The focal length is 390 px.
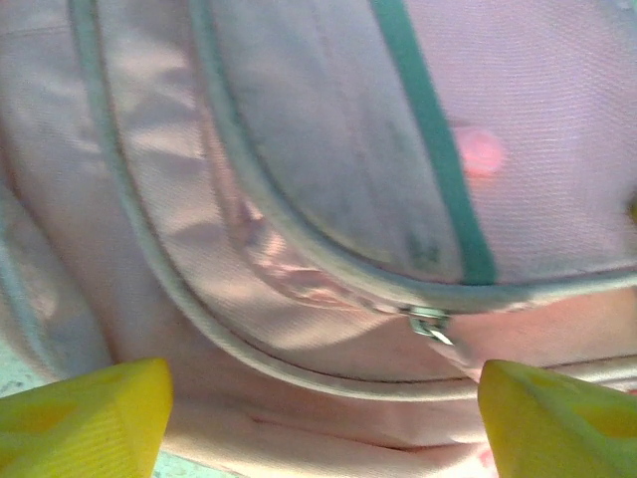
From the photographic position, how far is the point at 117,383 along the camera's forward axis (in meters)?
0.076

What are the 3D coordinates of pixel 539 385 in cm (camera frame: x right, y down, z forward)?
(4.3, 2.9, 7.5)

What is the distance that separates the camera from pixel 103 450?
0.067 meters

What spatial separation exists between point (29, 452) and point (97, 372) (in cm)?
2.4

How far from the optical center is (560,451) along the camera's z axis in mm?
63

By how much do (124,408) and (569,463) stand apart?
0.078m

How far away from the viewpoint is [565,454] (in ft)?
0.203

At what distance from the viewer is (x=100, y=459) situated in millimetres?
66

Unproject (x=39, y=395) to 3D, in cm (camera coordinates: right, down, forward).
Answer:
(-5.2, 3.0, 7.2)

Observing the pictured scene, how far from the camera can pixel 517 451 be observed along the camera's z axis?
77mm

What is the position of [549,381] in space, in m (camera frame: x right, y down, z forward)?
(0.046, 0.029, 0.077)

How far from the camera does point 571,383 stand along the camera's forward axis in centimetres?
7.6

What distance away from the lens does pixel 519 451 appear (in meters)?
0.076

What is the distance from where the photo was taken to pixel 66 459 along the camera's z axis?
0.191 ft
